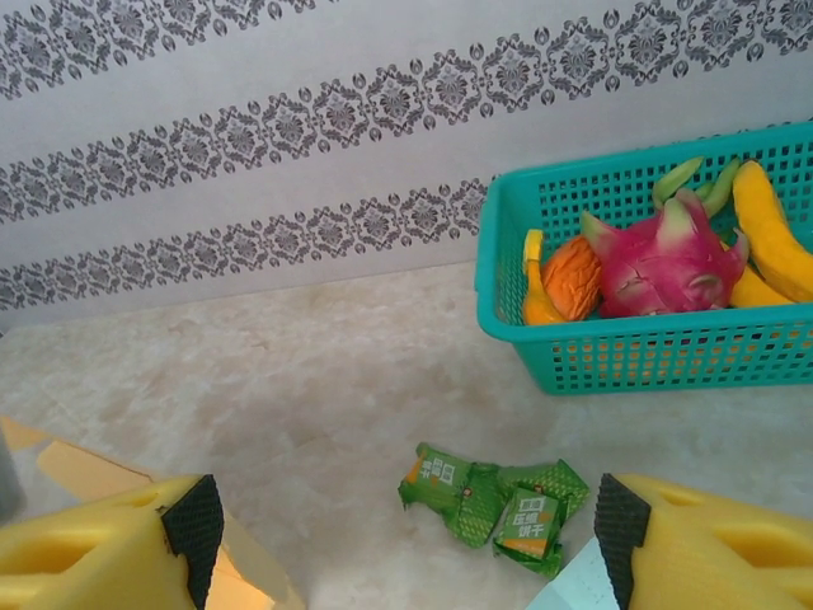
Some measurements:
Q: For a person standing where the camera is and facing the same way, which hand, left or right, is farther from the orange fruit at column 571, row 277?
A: Left
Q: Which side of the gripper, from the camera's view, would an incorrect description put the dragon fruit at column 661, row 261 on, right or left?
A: Left
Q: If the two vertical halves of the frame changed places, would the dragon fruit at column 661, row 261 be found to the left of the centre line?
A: Yes
